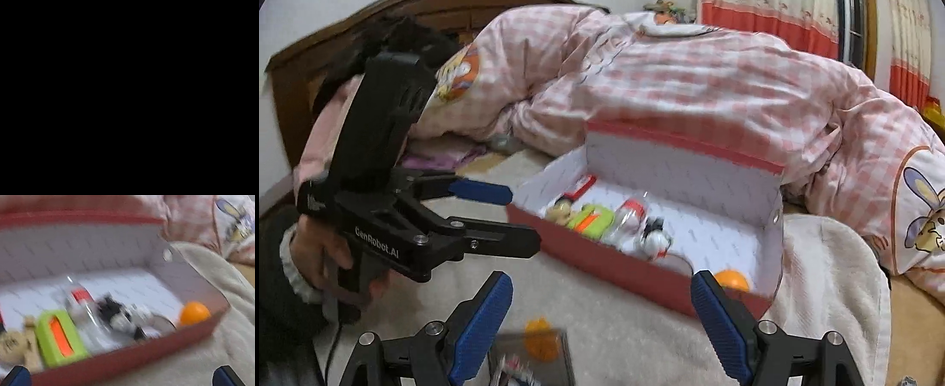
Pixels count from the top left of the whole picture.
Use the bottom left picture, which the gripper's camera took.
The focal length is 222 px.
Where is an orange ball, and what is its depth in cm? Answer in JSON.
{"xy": [194, 312], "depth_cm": 25.3}
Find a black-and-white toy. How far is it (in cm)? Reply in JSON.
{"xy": [123, 317], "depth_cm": 22.7}
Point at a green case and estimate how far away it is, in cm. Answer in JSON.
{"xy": [58, 335], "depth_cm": 19.9}
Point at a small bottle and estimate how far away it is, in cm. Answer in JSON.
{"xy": [80, 299], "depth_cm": 22.5}
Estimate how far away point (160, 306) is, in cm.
30.0
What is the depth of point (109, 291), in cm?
29.7
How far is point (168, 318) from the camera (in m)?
0.285
